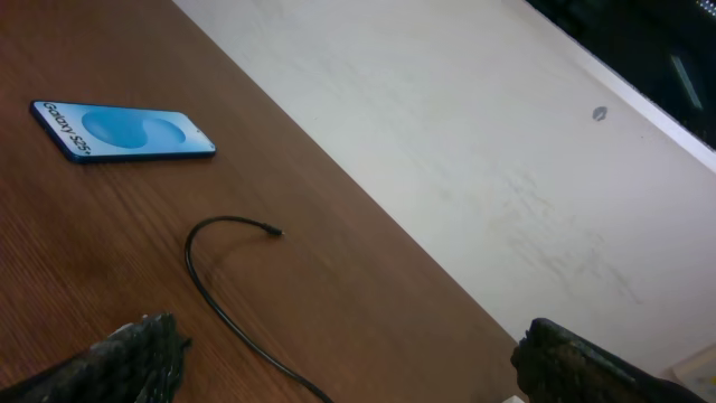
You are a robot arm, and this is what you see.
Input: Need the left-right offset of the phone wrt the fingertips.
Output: left 239 millimeters
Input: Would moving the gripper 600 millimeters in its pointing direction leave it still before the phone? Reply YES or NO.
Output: NO
